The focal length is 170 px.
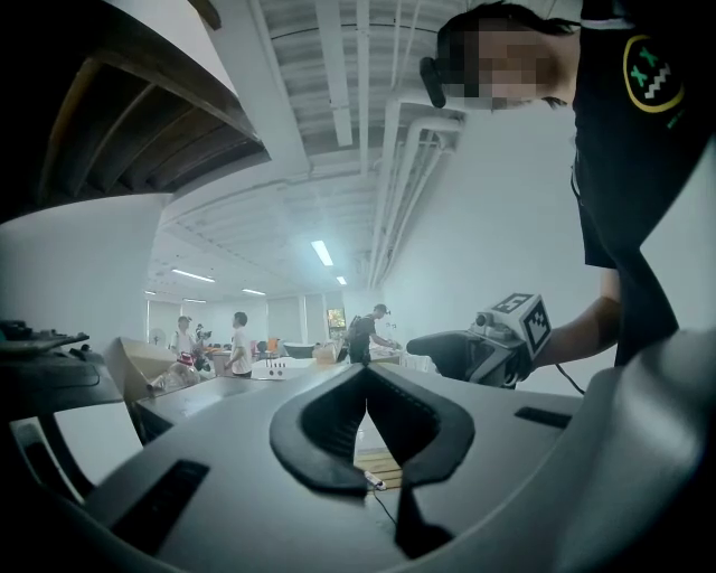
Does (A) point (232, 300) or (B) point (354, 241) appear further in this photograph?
(A) point (232, 300)

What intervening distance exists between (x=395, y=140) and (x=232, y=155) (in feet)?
4.310

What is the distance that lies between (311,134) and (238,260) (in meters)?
3.063

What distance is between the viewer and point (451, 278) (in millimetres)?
1500

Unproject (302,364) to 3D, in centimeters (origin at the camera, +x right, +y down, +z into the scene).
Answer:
(-112.5, 161.4, 312.9)

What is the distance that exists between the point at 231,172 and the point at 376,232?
1.814 m

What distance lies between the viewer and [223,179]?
1077 mm

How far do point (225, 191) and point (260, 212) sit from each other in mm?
745

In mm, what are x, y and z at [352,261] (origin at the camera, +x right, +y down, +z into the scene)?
(-129, -550, 3960)

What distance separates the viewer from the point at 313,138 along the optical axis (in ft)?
3.630

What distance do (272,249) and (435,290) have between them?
2915 millimetres

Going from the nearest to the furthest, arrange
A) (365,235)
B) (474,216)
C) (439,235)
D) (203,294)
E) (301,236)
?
(474,216) → (439,235) → (301,236) → (365,235) → (203,294)

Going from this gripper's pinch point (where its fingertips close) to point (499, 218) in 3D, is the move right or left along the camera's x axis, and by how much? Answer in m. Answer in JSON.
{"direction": "right", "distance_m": 0.843}

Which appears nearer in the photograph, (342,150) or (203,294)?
(342,150)

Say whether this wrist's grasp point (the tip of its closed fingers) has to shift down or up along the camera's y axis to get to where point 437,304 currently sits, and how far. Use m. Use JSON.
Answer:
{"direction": "down", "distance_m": 0.182}

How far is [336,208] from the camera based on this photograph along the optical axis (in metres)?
2.145

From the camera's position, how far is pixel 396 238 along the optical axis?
2.608 metres

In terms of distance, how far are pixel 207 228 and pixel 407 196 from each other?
2.857m

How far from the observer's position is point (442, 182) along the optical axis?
4.434 ft

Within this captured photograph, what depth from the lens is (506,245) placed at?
79.4 cm

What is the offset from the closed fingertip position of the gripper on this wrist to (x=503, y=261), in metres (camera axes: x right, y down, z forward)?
(0.874, -0.194, 0.722)

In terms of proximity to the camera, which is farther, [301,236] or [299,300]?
[299,300]

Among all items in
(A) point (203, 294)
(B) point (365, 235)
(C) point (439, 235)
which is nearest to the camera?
(C) point (439, 235)

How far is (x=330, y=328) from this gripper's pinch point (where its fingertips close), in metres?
4.973

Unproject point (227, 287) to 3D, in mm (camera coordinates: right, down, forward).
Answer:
(-3829, 76, 4227)

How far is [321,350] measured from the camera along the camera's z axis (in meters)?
4.998

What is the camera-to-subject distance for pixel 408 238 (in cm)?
257.2
